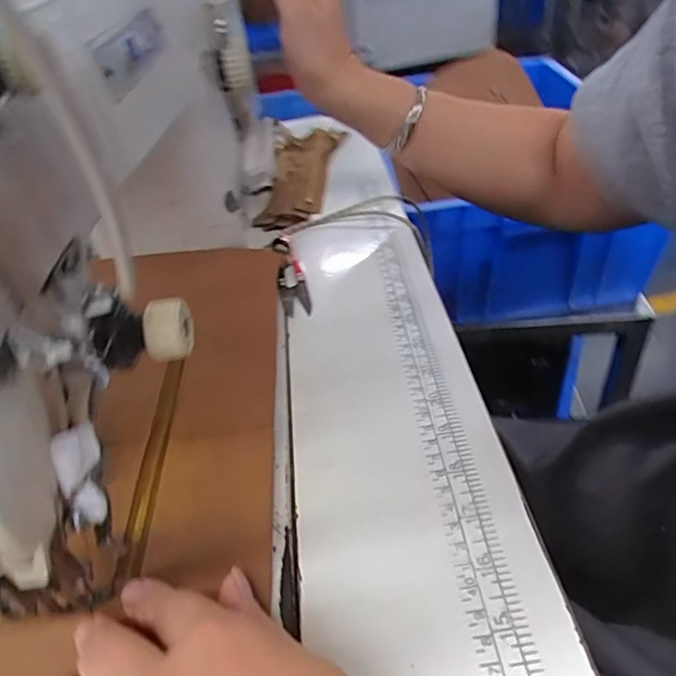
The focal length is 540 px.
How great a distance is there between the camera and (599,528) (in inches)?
16.56

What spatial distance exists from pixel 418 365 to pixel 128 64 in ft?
0.734

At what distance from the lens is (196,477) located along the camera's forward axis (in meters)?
0.294

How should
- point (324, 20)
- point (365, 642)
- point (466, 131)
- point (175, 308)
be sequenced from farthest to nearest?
point (466, 131) → point (324, 20) → point (365, 642) → point (175, 308)

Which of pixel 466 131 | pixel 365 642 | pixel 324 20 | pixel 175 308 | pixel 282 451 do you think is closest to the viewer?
pixel 175 308

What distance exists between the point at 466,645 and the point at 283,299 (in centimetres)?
25.9

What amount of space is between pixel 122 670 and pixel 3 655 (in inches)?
3.53

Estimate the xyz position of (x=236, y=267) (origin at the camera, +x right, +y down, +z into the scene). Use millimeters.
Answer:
(-79, -55, 421)

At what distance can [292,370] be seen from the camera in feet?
1.137

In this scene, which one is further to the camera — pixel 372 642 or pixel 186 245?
pixel 186 245

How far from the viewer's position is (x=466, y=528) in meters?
0.253

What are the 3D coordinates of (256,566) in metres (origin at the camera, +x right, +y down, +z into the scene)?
(-0.038, 0.105, 0.248)

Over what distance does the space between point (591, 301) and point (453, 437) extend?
1.775 feet

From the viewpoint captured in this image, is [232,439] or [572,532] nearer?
[232,439]

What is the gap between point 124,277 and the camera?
0.476 ft

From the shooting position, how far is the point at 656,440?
46.5cm

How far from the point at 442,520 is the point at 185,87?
0.981 ft

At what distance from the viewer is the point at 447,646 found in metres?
0.216

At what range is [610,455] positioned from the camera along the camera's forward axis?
458mm

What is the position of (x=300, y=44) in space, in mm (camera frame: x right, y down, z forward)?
(-28, -221, 404)

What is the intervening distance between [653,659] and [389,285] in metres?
0.279

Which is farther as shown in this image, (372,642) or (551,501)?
(551,501)

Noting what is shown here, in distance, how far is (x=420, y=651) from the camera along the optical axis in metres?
0.215
